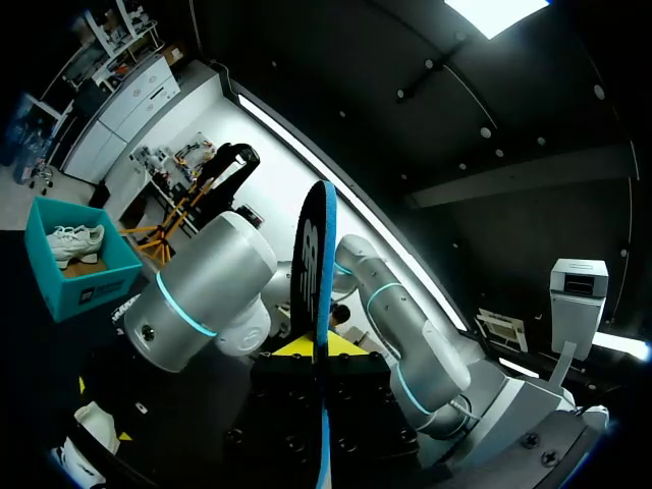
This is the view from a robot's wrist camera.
Prompt: I'd like to know which is nearer the camera: point (504, 201) or point (418, 247).
Response: Point (504, 201), I think.

Prompt: Depth to point (322, 134), please. Give it in metres.
Response: Roughly 2.82 meters.

Prompt: Depth check: is point (459, 232) in front of point (467, 337) from the camera's point of view? Write 1 for yes and 0 for no.
Response: 1

Prompt: depth of point (443, 314)
Give it in metres.
Response: Estimated at 3.93 meters.

Prompt: What's the 3D distance point (504, 201) to point (467, 337), in metres?
Response: Just about 3.53 meters.

